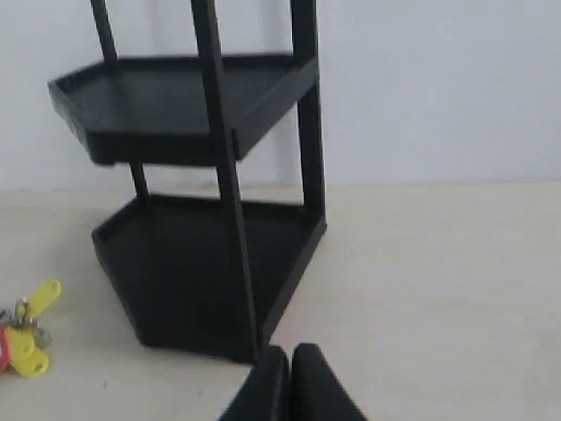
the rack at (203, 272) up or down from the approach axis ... down
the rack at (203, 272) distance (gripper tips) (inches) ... 16
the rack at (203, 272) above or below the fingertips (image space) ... above
